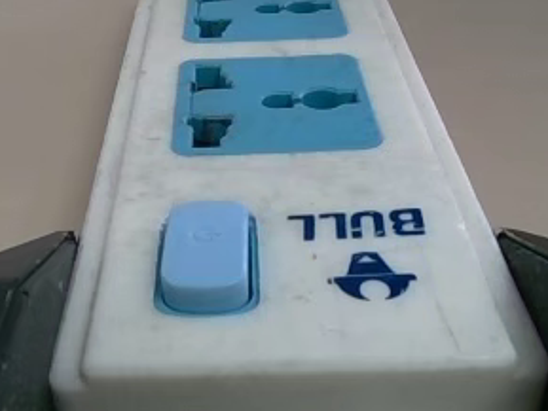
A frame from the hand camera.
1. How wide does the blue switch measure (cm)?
1.2 cm.
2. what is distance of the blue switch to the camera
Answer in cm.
9.4 cm.
